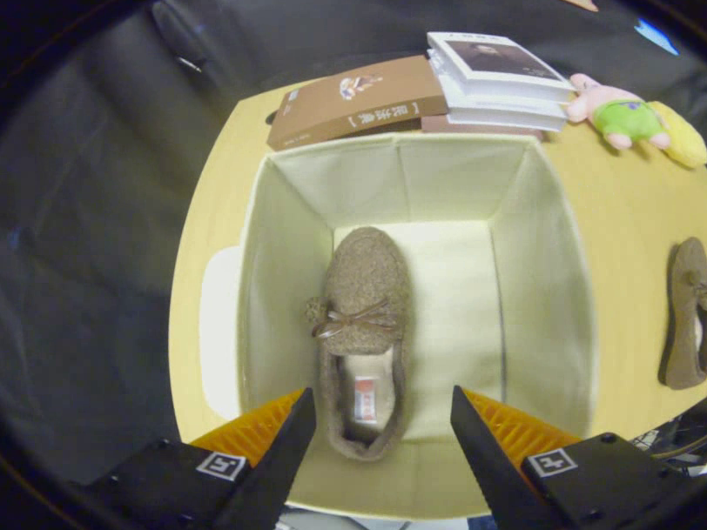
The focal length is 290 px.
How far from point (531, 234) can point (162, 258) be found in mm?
694

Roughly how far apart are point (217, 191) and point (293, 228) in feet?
1.12

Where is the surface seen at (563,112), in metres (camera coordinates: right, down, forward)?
(0.275, -0.255, 0.257)

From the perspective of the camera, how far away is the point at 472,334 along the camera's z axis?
269 mm

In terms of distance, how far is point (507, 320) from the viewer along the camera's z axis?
0.25 meters

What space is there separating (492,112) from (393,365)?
0.36 metres

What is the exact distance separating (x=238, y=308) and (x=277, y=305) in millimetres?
48

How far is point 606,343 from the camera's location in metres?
0.22

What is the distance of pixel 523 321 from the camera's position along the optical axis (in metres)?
0.21

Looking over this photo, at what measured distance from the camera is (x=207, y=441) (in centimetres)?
7.7

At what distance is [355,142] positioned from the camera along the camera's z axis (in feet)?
0.61

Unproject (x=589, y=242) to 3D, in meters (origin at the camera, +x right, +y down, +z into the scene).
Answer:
(0.293, -0.041, 0.270)

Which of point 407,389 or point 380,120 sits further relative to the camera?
point 380,120

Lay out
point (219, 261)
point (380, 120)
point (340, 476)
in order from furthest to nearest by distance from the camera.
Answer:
point (219, 261) → point (380, 120) → point (340, 476)

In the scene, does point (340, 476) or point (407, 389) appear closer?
point (340, 476)

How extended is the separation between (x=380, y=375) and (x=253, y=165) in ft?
1.48

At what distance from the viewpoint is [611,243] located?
0.26 meters

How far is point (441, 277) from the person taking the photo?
0.987ft

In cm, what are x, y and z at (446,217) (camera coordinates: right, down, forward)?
(10.2, -6.3, 30.4)

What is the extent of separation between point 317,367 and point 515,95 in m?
0.46

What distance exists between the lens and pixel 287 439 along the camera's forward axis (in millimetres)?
94

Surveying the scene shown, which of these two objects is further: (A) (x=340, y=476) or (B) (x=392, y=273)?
(B) (x=392, y=273)

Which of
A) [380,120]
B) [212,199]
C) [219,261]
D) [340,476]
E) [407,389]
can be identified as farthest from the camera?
[212,199]
